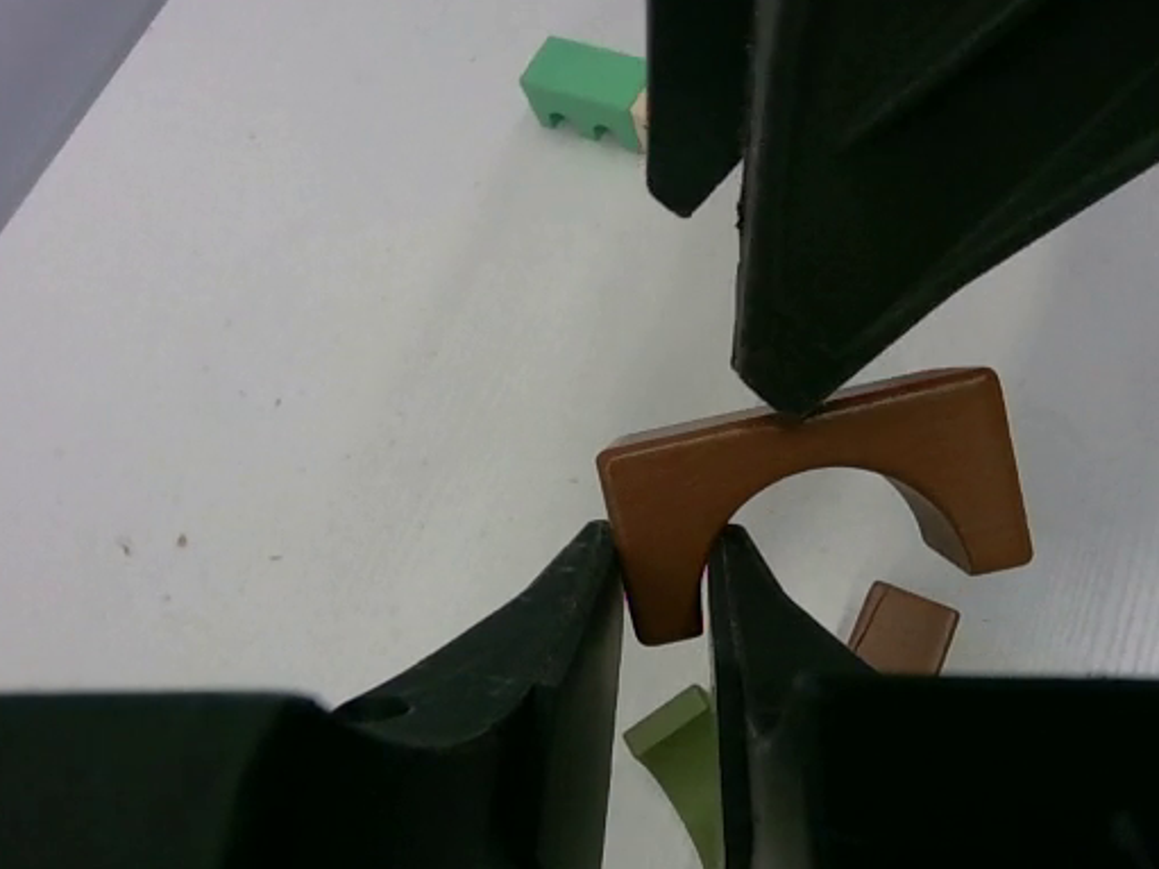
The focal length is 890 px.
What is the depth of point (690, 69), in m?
0.162
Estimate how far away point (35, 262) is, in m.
0.455
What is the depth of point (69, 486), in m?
0.396
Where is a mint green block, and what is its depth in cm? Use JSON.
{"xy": [584, 87], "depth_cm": 39.9}
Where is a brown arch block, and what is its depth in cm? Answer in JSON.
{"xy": [876, 461], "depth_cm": 13.7}
